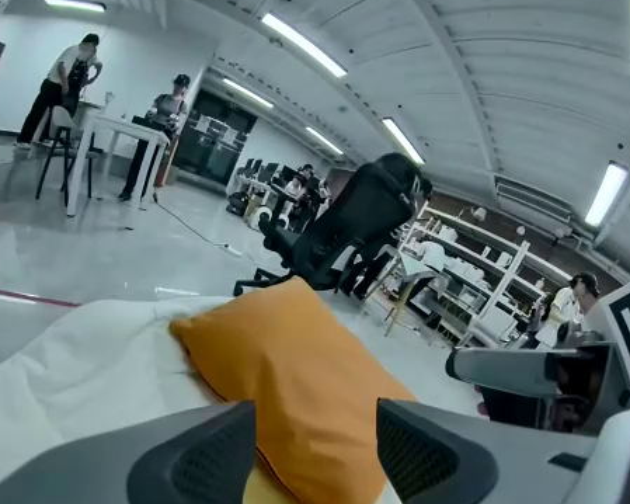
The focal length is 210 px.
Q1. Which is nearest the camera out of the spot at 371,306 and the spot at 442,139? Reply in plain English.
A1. Out of the spot at 371,306 and the spot at 442,139, closest to the camera is the spot at 371,306.

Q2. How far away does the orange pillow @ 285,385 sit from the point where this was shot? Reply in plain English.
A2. In camera coordinates, the orange pillow @ 285,385 has a depth of 0.31 m.

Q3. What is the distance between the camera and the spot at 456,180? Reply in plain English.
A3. The scene depth at the spot at 456,180 is 3.98 m.

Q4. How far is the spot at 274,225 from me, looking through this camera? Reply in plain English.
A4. The spot at 274,225 sits 1.20 m from the camera.

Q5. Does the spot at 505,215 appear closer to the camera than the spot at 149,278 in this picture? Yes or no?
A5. no

